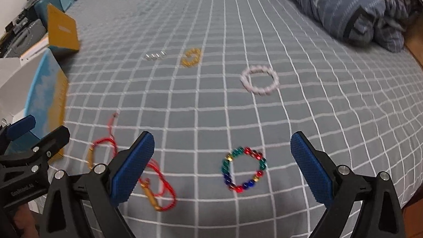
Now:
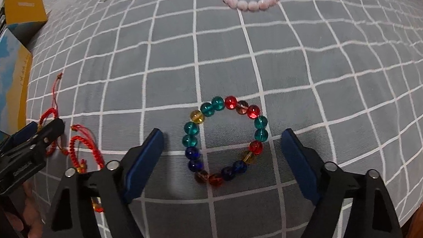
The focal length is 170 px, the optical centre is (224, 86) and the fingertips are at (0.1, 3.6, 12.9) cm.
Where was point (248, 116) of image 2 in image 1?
[256, 158]
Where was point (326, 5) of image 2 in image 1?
[309, 89]
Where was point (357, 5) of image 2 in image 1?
[334, 84]
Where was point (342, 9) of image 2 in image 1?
[320, 90]
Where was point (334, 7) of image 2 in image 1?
[315, 89]
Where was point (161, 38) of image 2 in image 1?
[204, 107]
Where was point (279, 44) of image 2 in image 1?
[275, 118]
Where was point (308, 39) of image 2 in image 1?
[293, 114]
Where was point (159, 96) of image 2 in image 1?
[206, 144]
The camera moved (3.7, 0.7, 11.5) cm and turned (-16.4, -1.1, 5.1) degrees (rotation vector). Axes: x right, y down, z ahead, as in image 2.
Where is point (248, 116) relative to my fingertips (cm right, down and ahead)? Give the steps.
Match in image 1: (256, 158)
Lens distortion: too large to triangulate
Estimated depth ≈ 12.4 cm
Right of the camera = (x − centre x) × depth / focal length = (248 − 224) × 12.4 / 170 = 1.8 cm
Down from the camera = (y − centre y) × depth / focal length = (116 − 86) × 12.4 / 170 = 2.2 cm
Offset = (right, down, depth) − fingertips = (1.8, 2.2, 12.4) − (0.1, 3.6, 12.9) = (1.7, -1.4, -0.5) cm
Is that point where the fingertips would close? maybe
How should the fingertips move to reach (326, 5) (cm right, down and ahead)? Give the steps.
Match in image 1: (309, 89)
Lens distortion: too large to triangulate
Estimated depth ≈ 16.9 cm
Right of the camera ≈ 12.9 cm
Down from the camera ≈ -10.2 cm
Offset = (right, down, depth) − fingertips = (12.9, -10.2, 16.9) − (0.1, 3.6, 12.9) = (12.8, -13.8, 4.0) cm
Is that point where the fingertips would close? no
